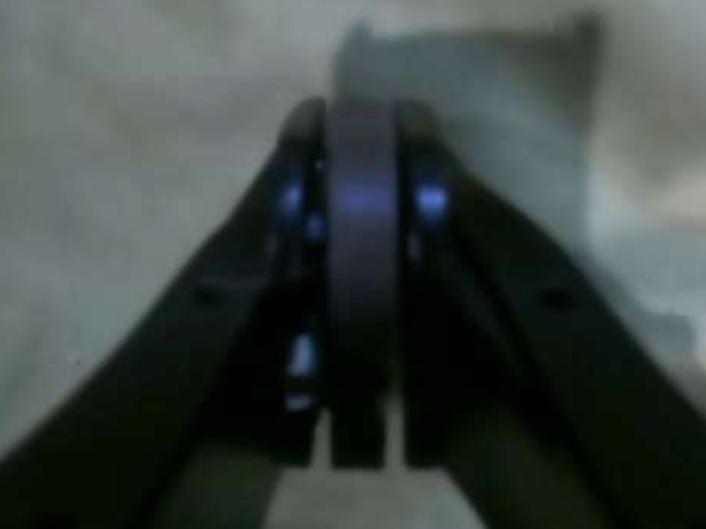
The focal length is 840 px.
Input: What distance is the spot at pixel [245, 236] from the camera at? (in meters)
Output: Around 0.090 meters.
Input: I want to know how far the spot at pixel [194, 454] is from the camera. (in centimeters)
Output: Roughly 6.9 centimeters.
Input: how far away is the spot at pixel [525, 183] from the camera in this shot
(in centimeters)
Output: Maybe 12.6 centimeters.
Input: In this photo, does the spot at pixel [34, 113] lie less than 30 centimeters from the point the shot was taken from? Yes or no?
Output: yes
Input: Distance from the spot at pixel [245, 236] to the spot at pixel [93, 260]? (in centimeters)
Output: Just about 6.3 centimeters.
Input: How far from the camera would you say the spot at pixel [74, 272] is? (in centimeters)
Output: Maybe 14.6 centimeters.
